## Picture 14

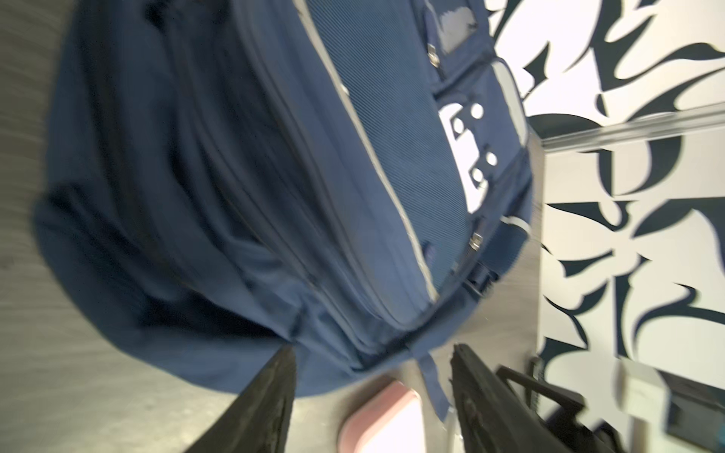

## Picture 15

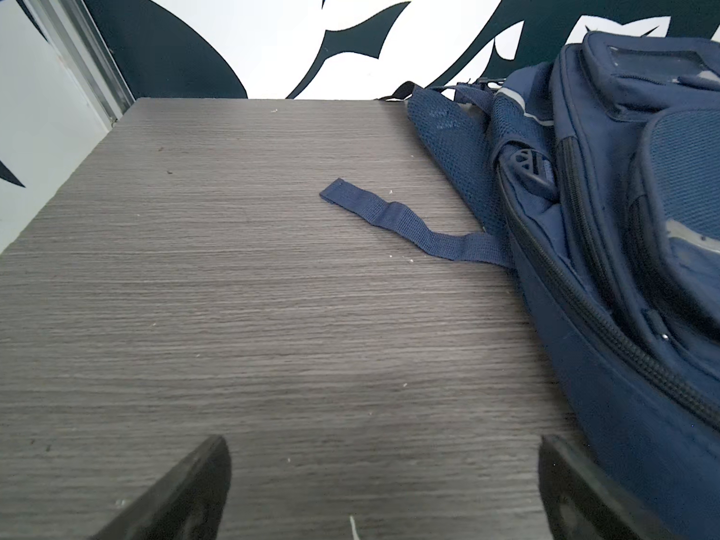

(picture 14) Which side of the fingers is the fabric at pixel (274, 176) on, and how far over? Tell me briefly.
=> Something like 5.0cm left.
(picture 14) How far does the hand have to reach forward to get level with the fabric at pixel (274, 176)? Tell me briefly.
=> Around 6.7cm to go.
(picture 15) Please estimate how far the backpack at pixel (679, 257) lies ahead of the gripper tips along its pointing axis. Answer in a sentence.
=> That'd be 6.5cm.
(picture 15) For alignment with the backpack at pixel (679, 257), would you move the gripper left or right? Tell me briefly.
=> Going by the photo, right.
